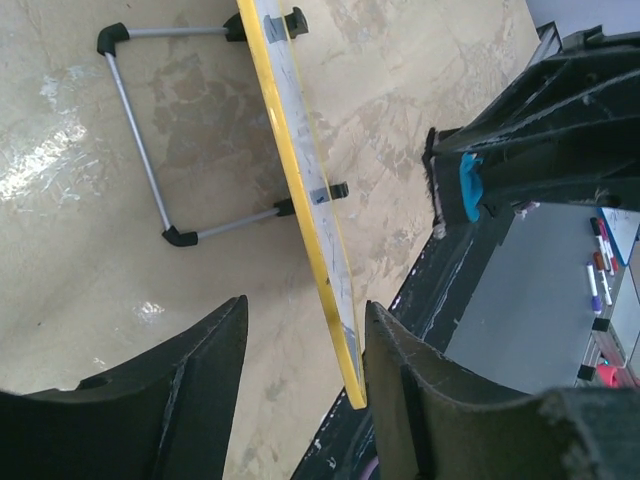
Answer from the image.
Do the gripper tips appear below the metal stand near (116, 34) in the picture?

yes

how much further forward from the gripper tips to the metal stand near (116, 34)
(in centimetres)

20.2cm

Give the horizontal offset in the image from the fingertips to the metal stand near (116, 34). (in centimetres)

13.4cm left

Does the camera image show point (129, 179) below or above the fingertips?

above

